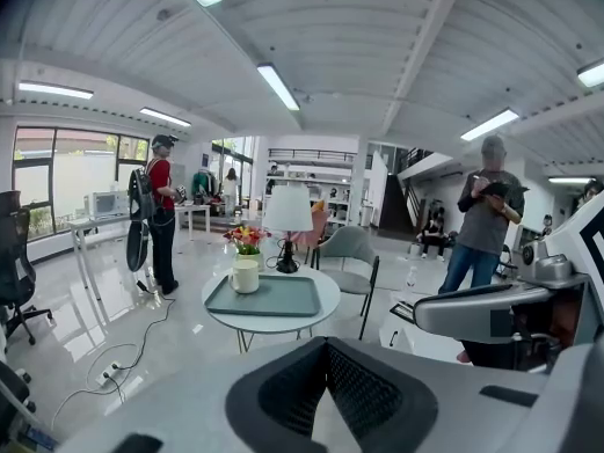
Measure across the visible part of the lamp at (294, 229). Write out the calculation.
Actual span ≈ 17.4 cm
Edges: (267, 229), (312, 229)
Span in the image = 312 - 267 = 45 px
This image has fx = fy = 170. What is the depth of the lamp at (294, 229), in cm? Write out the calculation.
Depth = focal length * actual span / span in the image = 170 * 17.4 / 45 = 65.7 cm
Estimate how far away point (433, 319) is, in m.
0.121
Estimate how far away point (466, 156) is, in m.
3.254
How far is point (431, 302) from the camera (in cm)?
12.6
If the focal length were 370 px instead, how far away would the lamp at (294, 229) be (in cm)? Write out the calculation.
Depth = focal length * actual span / span in the image = 370 * 17.4 / 45 = 143.1 cm
